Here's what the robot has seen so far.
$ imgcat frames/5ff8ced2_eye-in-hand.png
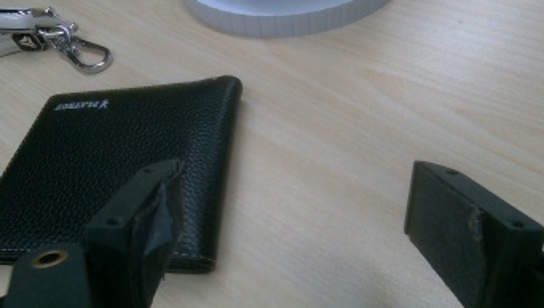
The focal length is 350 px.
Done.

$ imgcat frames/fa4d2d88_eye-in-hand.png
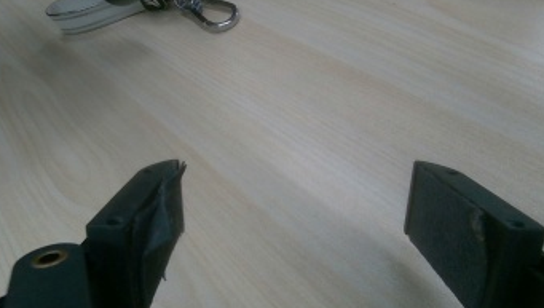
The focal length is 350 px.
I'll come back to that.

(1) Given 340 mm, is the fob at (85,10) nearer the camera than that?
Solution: yes
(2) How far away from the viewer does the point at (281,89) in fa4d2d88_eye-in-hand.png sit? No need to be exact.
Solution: around 177 mm
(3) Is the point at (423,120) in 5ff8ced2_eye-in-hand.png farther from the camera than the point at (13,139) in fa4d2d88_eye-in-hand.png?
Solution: no
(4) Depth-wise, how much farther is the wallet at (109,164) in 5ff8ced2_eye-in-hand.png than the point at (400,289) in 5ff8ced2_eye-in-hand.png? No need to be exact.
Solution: around 28 mm
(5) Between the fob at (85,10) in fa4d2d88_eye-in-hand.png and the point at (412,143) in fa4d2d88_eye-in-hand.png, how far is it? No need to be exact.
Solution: around 223 mm
